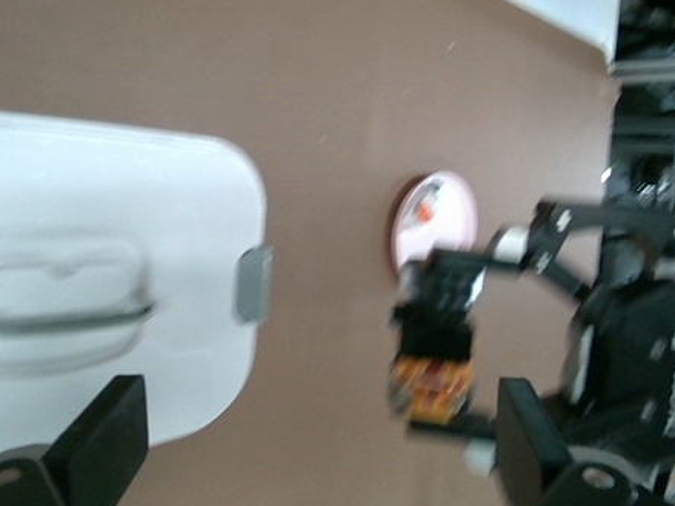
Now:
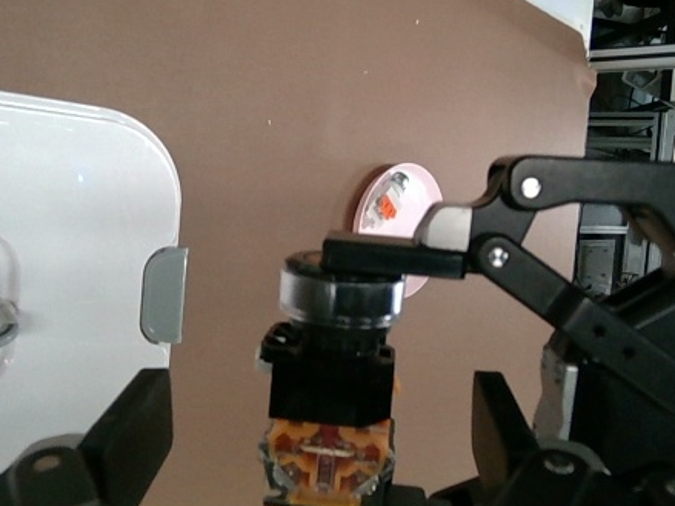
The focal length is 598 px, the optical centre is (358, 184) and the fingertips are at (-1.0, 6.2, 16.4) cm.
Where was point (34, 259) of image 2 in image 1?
[161, 255]
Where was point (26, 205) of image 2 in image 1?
[156, 215]
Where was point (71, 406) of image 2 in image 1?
[190, 366]
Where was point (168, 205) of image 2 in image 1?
[255, 213]
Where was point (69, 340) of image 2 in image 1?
[186, 317]
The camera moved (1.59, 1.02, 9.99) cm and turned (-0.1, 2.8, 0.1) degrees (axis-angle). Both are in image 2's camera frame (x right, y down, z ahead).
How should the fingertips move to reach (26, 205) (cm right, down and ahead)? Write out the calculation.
Match in image 1: (156, 215)
Lens distortion: small
With the camera's turn undone = (156, 215) rotated by (0.1, -2.8, -0.1) degrees = (123, 215)
Disparity in x = 123 - 26 = 97 px
Pixels from centre = 123 - 358 = -235 px
Depth = (focal length * move right - pixels from centre * move ahead) / disparity = (598 * 1.59 - (-235) * 9.99) / 97 = (950.82 - (-2347.65)) / 97 = 3298.47 / 97 = 34.0 cm
Right of the camera = (x - centre x) * depth / focal length = (26 - 358) * 34.0 / 598 = -18.9 cm
Down from the camera = (y - centre y) * depth / focal length = (205 - 184) * 34.0 / 598 = 1.2 cm
From the fingertips = (right, down, depth) - fingertips = (-18.9, 1.2, 34.0) - (-1.0, 6.2, 16.4) = (-17.9, -5.0, 17.6) cm
Would closing now pinch that exact spot? no
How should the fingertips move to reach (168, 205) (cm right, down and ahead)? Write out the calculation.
Match in image 1: (255, 213)
Lens distortion: small
With the camera's turn undone = (255, 213) rotated by (0.1, -2.8, -0.1) degrees = (225, 212)
Disparity in x = 225 - 168 = 57 px
Pixels from centre = 225 - 358 = -133 px
Depth = (focal length * move right - pixels from centre * move ahead) / disparity = (598 * 1.59 - (-133) * 9.99) / 57 = (950.82 - (-1328.67)) / 57 = 2279.49 / 57 = 40.0 cm
Right of the camera = (x - centre x) * depth / focal length = (168 - 358) * 40.0 / 598 = -12.7 cm
Down from the camera = (y - centre y) * depth / focal length = (205 - 184) * 40.0 / 598 = 1.4 cm
From the fingertips = (right, down, depth) - fingertips = (-12.7, 1.4, 40.0) - (-1.0, 6.2, 16.4) = (-11.7, -4.8, 23.6) cm
Would closing now pinch that exact spot? no
